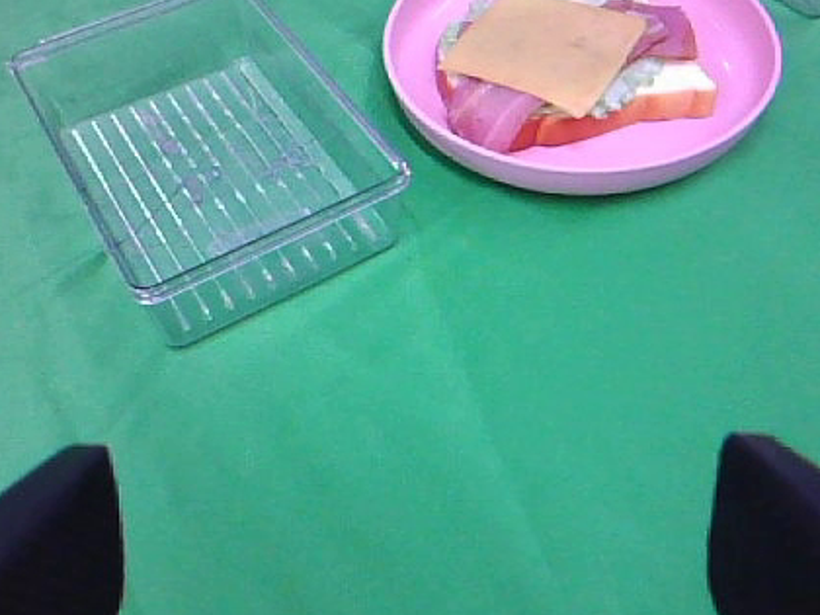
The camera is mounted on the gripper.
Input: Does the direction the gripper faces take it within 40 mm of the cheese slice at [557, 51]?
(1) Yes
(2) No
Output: (2)
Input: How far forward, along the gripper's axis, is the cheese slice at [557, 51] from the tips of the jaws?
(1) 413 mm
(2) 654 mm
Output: (1)
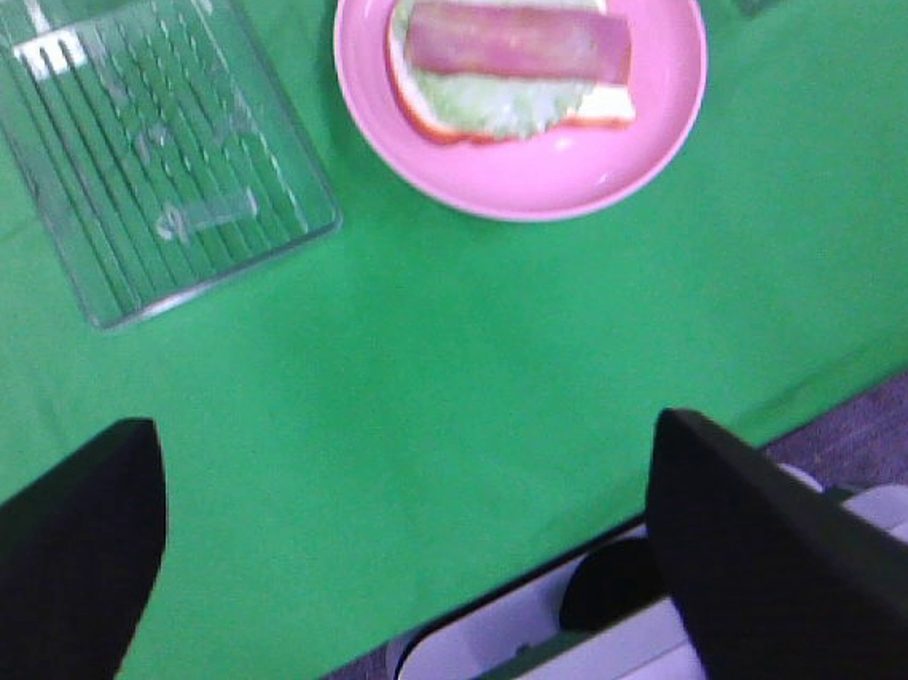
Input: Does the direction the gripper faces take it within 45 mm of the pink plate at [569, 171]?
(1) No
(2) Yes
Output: (1)
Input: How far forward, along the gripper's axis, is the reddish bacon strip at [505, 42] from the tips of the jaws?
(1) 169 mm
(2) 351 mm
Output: (2)
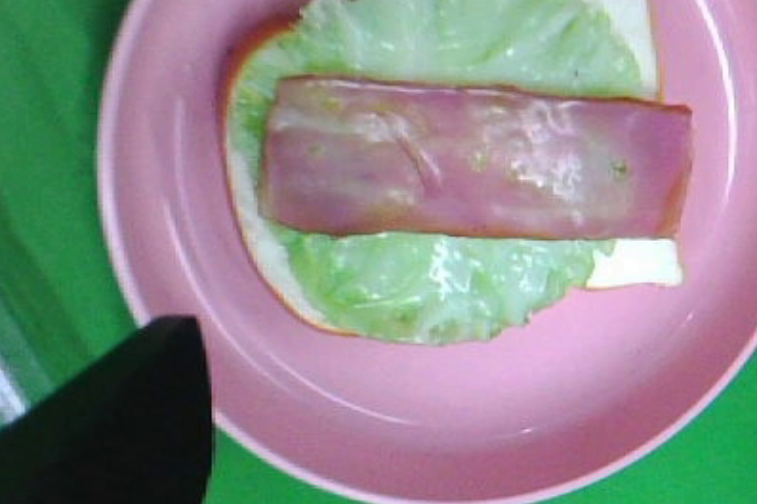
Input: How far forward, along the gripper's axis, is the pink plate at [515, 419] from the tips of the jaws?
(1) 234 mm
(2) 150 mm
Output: (2)
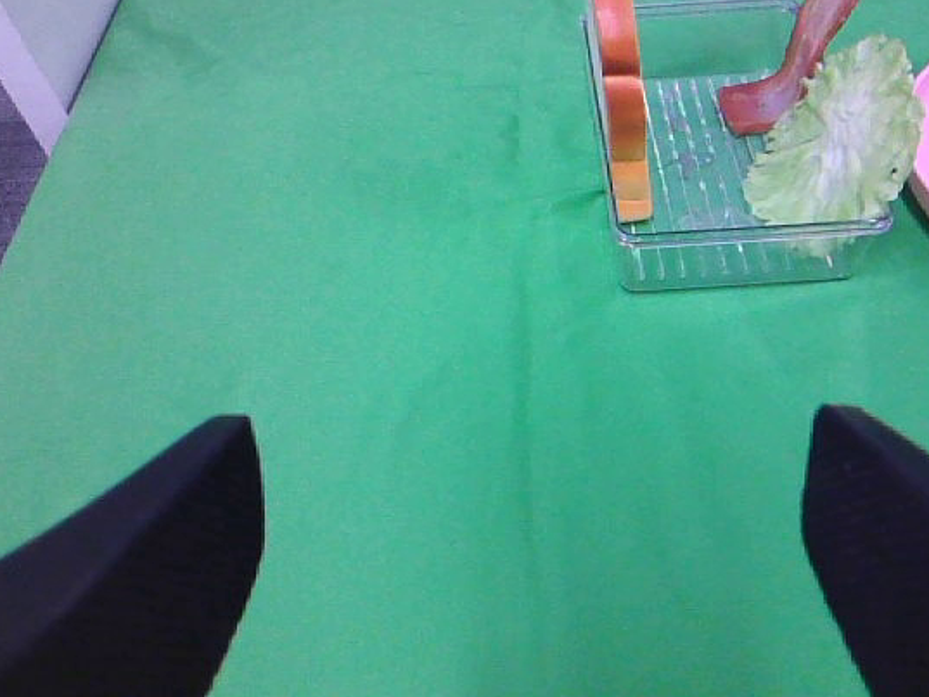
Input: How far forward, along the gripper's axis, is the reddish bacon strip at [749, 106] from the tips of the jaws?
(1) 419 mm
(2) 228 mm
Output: (1)
